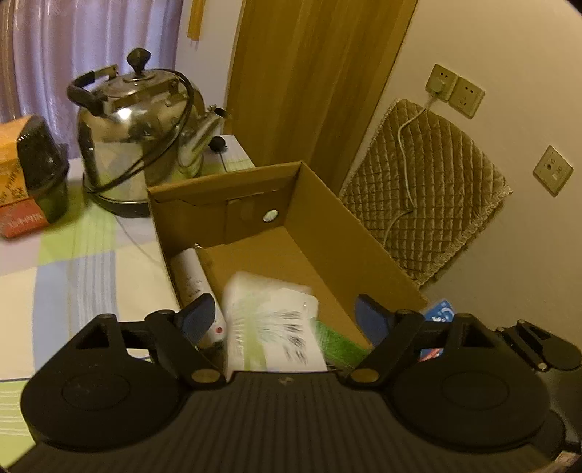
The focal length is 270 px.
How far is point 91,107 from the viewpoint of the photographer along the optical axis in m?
0.230

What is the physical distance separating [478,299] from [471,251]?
0.146 m

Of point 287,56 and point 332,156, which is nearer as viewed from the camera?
point 287,56

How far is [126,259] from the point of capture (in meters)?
0.342

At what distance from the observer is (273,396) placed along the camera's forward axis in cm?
5.4

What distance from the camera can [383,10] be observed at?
51.5cm

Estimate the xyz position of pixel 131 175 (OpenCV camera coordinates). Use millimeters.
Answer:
(-217, -80, 331)

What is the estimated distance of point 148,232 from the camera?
384 millimetres

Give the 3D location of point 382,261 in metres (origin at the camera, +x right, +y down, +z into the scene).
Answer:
(0.107, 0.032, 0.287)

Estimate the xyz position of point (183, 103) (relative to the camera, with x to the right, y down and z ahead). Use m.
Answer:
(-0.143, -0.180, 0.330)

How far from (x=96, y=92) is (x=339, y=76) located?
0.600m

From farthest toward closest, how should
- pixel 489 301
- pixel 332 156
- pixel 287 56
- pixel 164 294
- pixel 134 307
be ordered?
pixel 332 156, pixel 489 301, pixel 287 56, pixel 164 294, pixel 134 307

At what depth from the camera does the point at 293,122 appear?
2.288ft

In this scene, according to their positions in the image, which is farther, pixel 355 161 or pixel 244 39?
pixel 355 161

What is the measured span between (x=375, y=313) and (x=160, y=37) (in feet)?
4.563

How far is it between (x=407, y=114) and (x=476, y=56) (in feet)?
0.902

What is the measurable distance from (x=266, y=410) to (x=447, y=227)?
687 mm

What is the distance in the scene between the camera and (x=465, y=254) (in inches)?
25.24

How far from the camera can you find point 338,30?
1.726 ft

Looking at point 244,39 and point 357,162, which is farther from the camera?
point 357,162

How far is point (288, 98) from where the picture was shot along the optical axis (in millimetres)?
630

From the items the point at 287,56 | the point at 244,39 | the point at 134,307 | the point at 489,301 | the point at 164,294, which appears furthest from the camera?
the point at 489,301

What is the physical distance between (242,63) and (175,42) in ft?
2.728
